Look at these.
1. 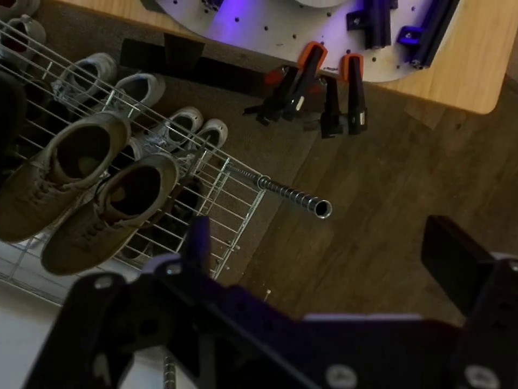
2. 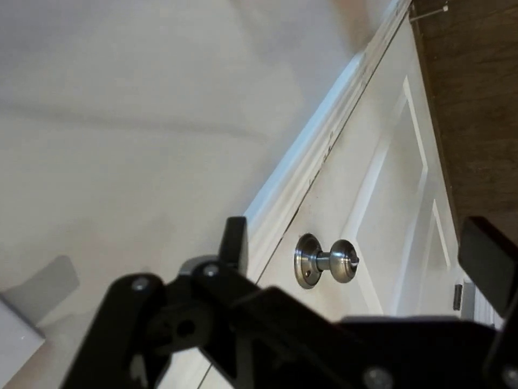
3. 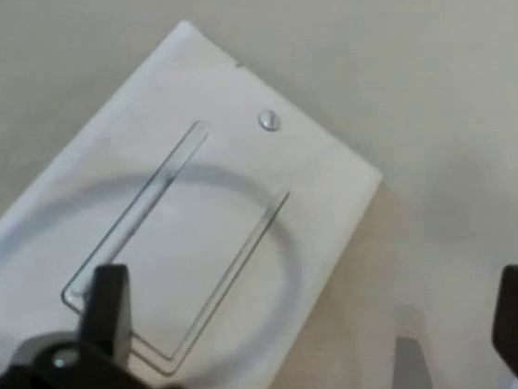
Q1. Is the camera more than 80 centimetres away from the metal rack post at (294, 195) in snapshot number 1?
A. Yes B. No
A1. B

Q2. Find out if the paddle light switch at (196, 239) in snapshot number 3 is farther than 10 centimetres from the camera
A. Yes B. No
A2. A

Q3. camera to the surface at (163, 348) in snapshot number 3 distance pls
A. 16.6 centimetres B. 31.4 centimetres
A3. A

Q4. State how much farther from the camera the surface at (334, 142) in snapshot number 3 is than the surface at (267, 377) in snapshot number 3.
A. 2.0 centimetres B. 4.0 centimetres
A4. B

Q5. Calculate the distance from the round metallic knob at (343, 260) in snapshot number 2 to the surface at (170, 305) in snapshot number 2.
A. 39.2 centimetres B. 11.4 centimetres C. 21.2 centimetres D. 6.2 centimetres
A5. A

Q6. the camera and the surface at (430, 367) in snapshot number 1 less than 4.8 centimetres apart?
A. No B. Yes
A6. A

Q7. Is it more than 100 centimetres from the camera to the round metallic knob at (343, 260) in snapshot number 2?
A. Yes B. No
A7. B

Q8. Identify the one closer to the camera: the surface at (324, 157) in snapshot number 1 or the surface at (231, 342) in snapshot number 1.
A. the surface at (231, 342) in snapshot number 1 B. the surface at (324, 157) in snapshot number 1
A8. A

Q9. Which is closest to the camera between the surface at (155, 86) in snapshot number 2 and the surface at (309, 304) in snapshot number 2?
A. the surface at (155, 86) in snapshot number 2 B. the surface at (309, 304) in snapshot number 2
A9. A

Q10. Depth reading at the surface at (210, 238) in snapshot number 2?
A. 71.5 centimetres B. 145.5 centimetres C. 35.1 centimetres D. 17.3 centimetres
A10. C

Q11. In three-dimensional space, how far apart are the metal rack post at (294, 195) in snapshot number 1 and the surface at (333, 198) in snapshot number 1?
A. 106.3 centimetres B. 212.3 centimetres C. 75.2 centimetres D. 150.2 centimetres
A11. A

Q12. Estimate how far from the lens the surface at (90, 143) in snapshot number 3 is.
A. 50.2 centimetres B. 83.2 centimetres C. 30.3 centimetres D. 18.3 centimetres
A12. D

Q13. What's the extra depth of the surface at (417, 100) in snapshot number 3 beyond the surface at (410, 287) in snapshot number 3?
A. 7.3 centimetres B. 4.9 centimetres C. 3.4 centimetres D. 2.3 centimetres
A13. C

